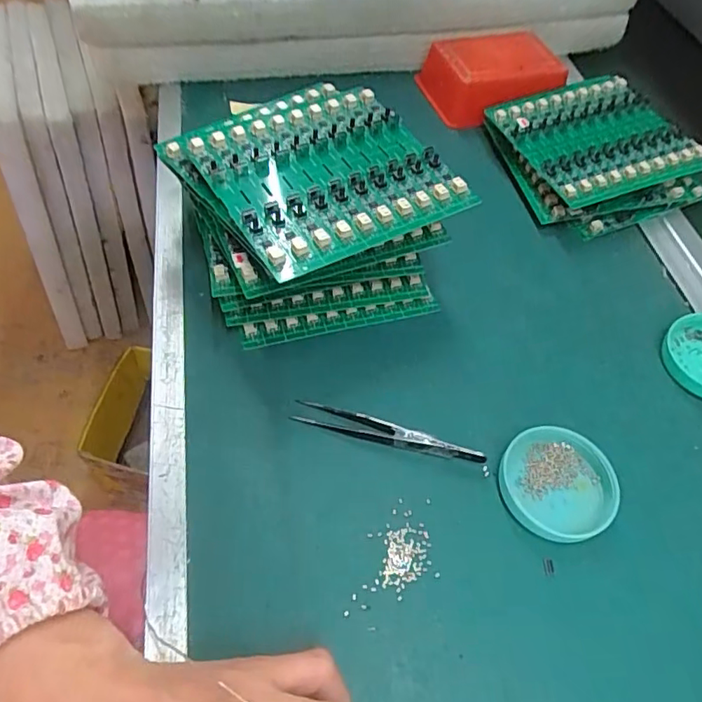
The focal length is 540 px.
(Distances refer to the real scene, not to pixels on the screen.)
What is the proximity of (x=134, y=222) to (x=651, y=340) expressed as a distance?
899mm

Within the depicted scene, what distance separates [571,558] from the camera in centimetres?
29.5

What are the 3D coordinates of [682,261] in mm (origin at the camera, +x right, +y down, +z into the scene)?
(264, -71, 432)

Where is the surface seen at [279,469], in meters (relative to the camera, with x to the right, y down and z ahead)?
(-0.041, 0.068, 0.314)

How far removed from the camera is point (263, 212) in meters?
0.31

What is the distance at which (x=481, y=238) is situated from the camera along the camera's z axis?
44.1 centimetres

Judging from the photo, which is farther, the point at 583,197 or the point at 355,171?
the point at 583,197

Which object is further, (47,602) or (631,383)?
(631,383)

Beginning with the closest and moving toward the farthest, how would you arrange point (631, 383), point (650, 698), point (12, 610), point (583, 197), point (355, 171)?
1. point (12, 610)
2. point (650, 698)
3. point (355, 171)
4. point (631, 383)
5. point (583, 197)

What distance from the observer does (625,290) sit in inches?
16.55

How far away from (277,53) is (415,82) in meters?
0.14

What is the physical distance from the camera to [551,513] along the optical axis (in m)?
0.31

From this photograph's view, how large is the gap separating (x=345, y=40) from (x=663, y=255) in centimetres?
38.1

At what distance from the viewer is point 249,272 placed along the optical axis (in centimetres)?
32.2

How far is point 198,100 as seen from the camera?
1.685 ft

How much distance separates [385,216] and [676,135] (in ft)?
1.05

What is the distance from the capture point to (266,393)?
34.1 centimetres

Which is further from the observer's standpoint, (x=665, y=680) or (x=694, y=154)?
(x=694, y=154)

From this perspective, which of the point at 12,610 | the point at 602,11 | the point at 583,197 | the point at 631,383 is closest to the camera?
the point at 12,610

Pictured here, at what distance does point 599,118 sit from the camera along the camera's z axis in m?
0.49

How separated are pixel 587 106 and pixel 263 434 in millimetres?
415

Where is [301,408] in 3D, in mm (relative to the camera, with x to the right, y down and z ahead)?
(-30, 35, 335)

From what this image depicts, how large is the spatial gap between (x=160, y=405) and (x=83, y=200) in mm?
750
